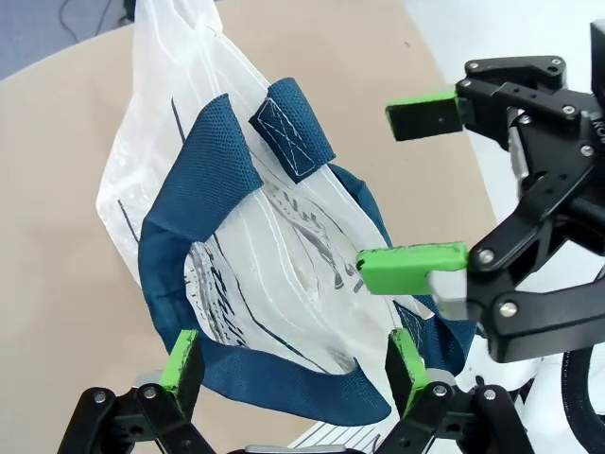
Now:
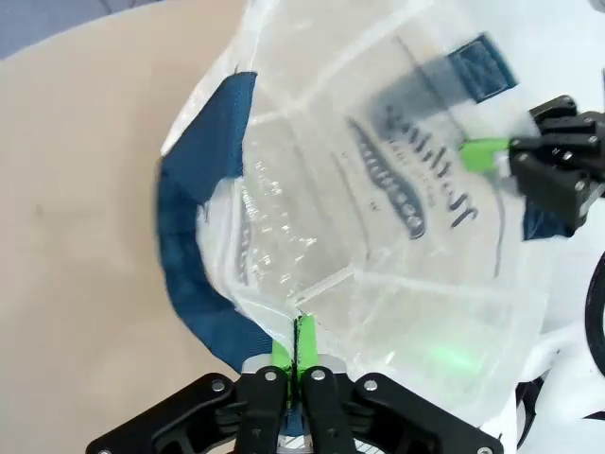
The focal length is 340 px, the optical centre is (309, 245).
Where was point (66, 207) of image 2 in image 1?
[14, 264]
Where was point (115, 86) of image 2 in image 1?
[49, 137]
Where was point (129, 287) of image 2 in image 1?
[81, 338]
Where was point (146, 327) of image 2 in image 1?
[101, 376]
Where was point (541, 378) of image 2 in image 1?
[527, 385]
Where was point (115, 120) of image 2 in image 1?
[51, 173]
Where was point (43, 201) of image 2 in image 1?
out of view
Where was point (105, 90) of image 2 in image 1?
[39, 143]
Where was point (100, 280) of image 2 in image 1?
[53, 333]
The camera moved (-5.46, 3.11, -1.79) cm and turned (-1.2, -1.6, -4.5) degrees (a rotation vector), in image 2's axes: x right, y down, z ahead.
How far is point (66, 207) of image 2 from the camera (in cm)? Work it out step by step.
In image 1: (14, 264)
Lens distortion: too large to triangulate
Depth by eye ≈ 30.0 cm
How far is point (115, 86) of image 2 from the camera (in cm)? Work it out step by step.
In image 1: (49, 137)
Lens distortion: too large to triangulate
Depth by eye ≈ 31.6 cm
